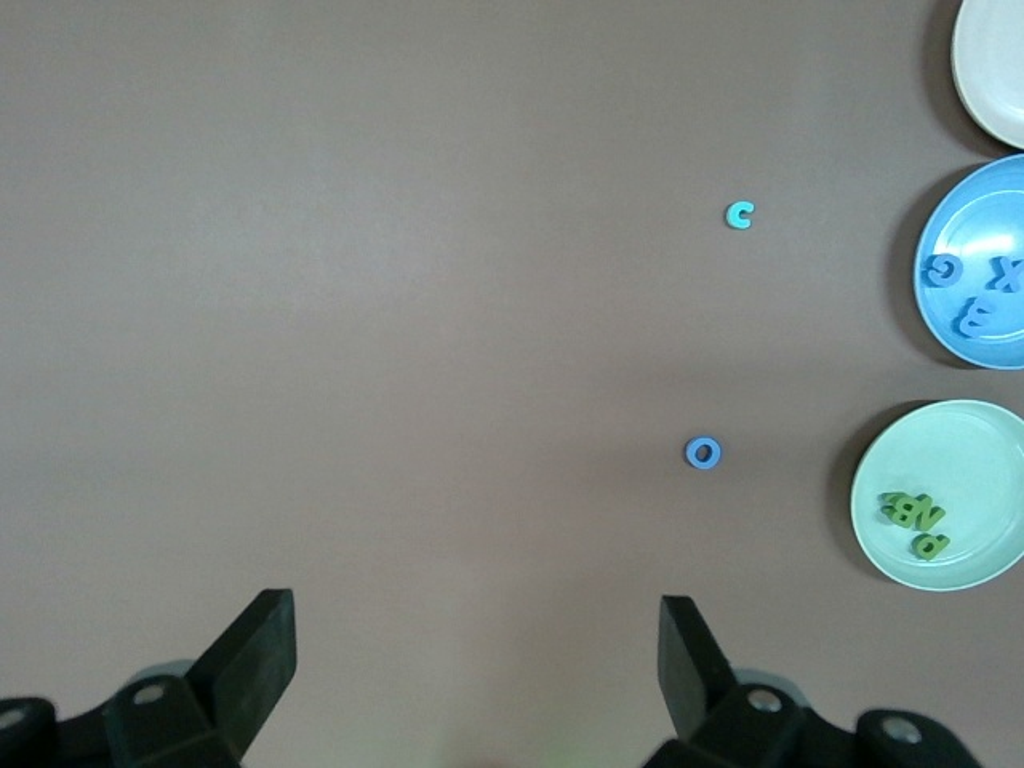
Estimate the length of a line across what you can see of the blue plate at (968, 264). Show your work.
True span ≈ 17.1 cm
Opposite edges: (968, 176), (968, 360)
Span in pixels = 360 − 176 = 184 px
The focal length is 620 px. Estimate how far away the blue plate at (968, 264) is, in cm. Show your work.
Distance = focal length × true span ÷ span in pixels = 620 × 17.1 ÷ 184 = 57.6 cm
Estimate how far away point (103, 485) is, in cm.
64.2
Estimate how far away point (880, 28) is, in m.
0.567
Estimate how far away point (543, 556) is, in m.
0.650
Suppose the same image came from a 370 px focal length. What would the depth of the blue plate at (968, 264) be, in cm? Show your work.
Distance = focal length × true span ÷ span in pixels = 370 × 17.1 ÷ 184 = 34.4 cm
